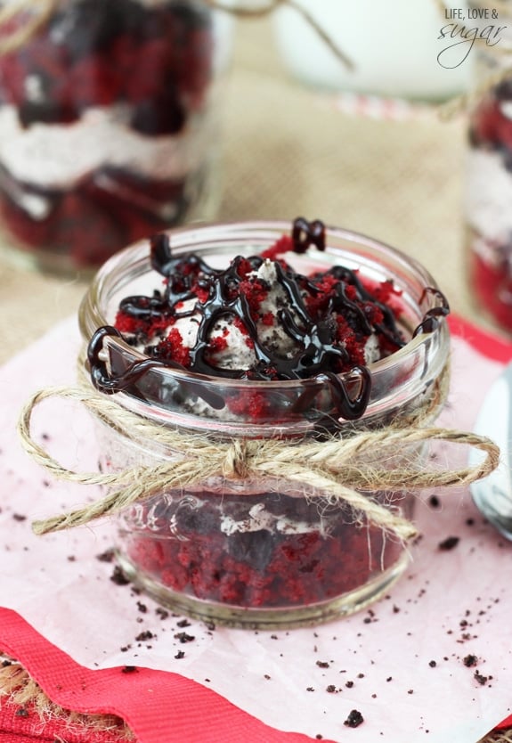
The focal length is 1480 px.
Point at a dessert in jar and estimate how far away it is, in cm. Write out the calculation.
Position in the image: (258, 394)
Edges: (247, 625), (269, 223)
Size in pixels = sqrt((269 - 247)**2 + (625 - 223)**2) = 403 px
True size ~ 9.4 cm
Distance = focal length * true size / size in pixels = 1480 * 9.4 / 403 = 34.5 cm
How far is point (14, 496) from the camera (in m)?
0.393
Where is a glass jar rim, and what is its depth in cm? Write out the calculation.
Position in the image: (261, 239)
Edges: (87, 292), (442, 300)
Size in pixels = sqrt((442 - 87)**2 + (300 - 292)**2) = 355 px
True size ~ 9.1 cm
Distance = focal length * true size / size in pixels = 1480 * 9.1 / 355 = 37.9 cm
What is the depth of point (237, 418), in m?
0.327
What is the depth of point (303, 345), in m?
0.339
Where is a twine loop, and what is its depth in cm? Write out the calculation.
Position in the image: (267, 459)
Edges: (25, 448), (499, 462)
Size in pixels = sqrt((499 - 25)**2 + (462 - 448)**2) = 474 px
True size ~ 10.6 cm
Distance = focal length * true size / size in pixels = 1480 * 10.6 / 474 = 33.1 cm
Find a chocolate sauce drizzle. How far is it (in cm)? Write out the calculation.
Position in the image: (238, 306)
Edges: (99, 330), (427, 330)
Size in pixels = 427 - 99 = 328 px
True size ~ 7.6 cm
Distance = focal length * true size / size in pixels = 1480 * 7.6 / 328 = 34.3 cm
